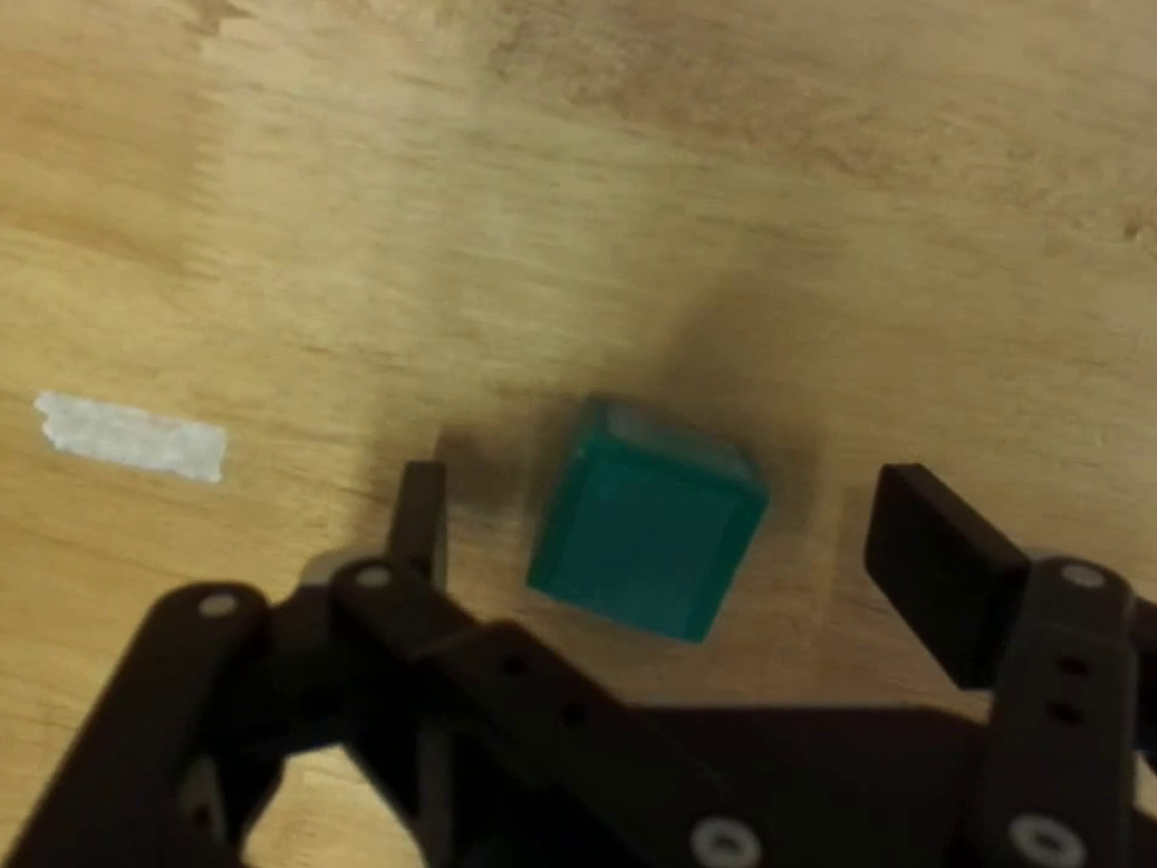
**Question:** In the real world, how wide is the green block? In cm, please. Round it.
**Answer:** 3 centimetres.

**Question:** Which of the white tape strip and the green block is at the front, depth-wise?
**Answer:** The green block.

